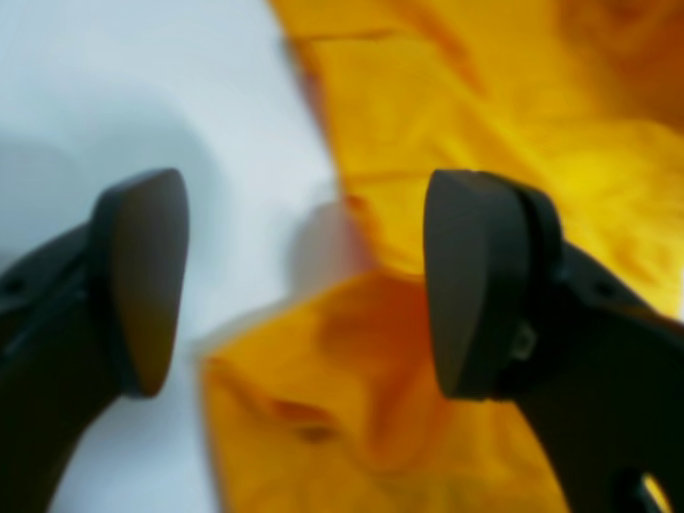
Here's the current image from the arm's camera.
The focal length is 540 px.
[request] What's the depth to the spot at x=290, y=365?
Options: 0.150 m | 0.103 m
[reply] 0.150 m
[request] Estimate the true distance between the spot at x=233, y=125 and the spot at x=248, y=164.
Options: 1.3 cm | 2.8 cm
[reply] 1.3 cm
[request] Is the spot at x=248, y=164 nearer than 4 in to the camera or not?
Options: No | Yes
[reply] No
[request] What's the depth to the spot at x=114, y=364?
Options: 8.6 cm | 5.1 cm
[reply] 8.6 cm
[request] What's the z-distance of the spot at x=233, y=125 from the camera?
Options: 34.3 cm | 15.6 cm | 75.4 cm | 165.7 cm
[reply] 15.6 cm
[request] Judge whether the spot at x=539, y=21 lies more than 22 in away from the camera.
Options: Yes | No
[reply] No
